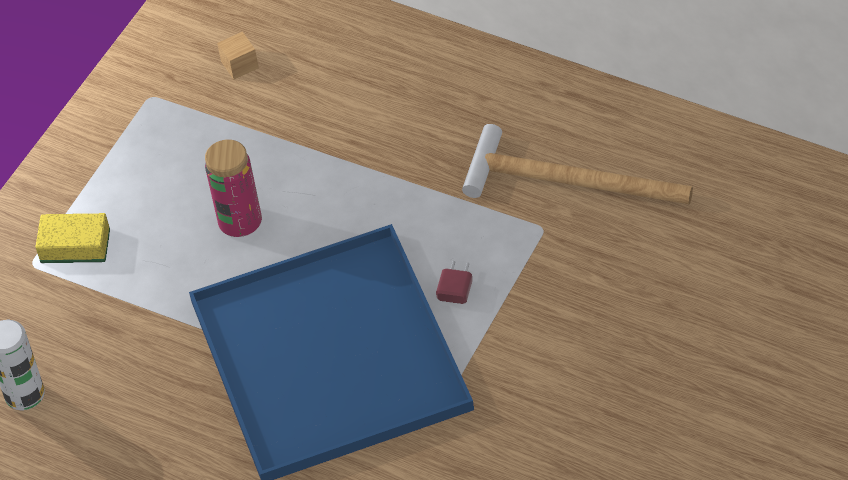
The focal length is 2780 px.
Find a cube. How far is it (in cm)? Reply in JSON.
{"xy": [238, 55], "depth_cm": 388.6}
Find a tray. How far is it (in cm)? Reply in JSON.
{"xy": [329, 353], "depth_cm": 360.1}
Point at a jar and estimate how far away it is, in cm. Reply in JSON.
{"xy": [232, 188], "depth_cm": 364.9}
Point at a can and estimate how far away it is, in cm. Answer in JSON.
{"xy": [18, 368], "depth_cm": 351.8}
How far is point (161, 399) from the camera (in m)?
3.58
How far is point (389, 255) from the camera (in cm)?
369.2
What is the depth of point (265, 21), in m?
3.98
